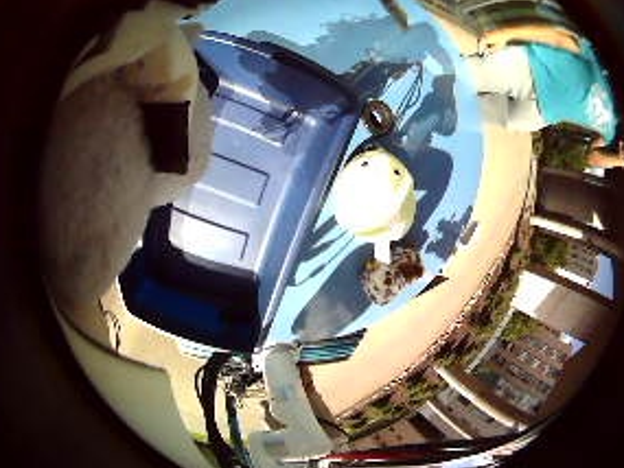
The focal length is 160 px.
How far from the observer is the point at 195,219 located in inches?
9.01

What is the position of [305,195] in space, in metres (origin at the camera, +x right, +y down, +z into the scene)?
(-0.008, -0.041, 0.180)

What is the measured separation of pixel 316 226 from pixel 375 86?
0.292 meters

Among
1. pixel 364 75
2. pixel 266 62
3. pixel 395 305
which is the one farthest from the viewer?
pixel 395 305

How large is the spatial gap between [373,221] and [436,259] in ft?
1.358

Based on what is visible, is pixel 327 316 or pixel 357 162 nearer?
pixel 357 162

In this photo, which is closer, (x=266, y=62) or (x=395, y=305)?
(x=266, y=62)

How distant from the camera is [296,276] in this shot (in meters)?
0.321

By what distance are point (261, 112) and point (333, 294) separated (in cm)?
37.1

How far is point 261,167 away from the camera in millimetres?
227

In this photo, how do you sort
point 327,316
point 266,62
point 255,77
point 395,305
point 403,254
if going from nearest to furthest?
point 266,62
point 255,77
point 403,254
point 327,316
point 395,305

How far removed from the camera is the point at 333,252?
0.323 m

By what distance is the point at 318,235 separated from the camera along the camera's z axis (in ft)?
0.985

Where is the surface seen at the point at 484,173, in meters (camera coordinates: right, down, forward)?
(2.718, -0.829, 1.608)

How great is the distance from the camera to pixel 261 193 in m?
0.242

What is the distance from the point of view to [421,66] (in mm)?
207

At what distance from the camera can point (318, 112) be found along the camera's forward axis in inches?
7.43

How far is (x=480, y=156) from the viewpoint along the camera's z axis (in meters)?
0.363

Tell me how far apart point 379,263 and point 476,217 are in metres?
2.916

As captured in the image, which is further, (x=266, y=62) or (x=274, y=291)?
(x=274, y=291)

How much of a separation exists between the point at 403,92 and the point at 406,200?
256 mm

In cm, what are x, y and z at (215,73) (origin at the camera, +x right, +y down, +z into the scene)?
(-14.8, -21.2, 14.4)

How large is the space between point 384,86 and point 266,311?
43.5cm
